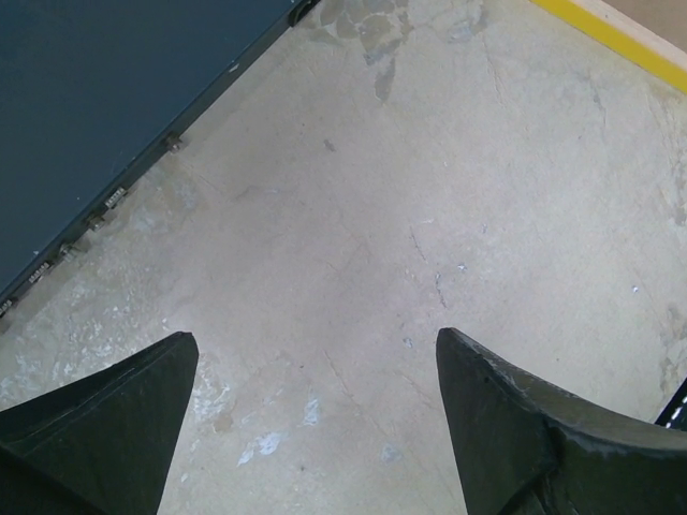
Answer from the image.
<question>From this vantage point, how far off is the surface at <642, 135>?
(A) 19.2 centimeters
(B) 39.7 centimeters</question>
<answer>(B)</answer>
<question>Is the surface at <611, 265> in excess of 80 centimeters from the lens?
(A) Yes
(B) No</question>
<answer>(B)</answer>
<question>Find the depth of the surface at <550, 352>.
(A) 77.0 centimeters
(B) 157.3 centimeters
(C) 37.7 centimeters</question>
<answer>(C)</answer>
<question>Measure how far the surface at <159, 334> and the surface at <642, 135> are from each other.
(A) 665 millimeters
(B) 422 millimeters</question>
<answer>(B)</answer>
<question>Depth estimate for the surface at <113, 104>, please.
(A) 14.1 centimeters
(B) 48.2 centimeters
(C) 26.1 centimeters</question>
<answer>(C)</answer>
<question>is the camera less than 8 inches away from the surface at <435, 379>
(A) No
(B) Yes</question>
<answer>(A)</answer>
